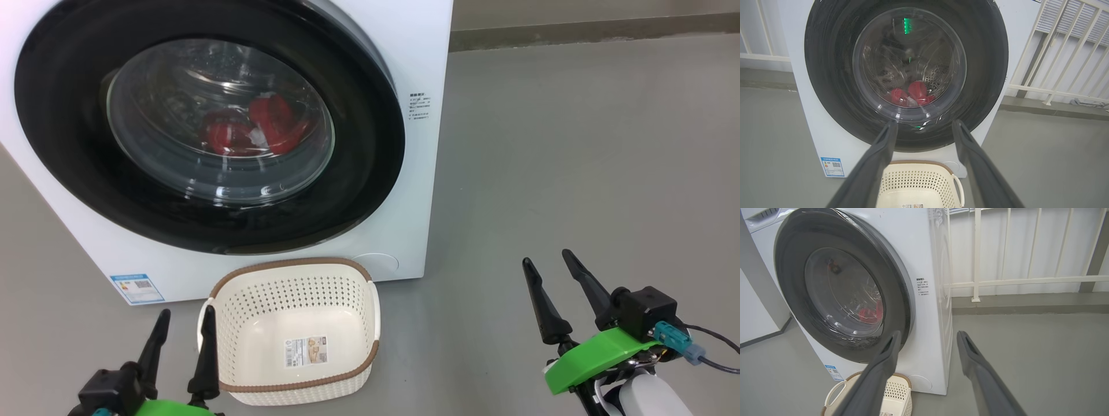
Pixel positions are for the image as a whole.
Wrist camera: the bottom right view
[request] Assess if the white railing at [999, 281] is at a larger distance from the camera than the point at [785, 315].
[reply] no
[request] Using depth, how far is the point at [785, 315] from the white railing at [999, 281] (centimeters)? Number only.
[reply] 233.7
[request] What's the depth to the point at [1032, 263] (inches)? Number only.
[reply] 43.4
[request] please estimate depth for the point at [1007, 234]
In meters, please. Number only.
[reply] 1.100
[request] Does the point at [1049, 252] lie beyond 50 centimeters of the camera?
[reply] yes
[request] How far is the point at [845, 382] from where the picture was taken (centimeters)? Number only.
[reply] 59.1
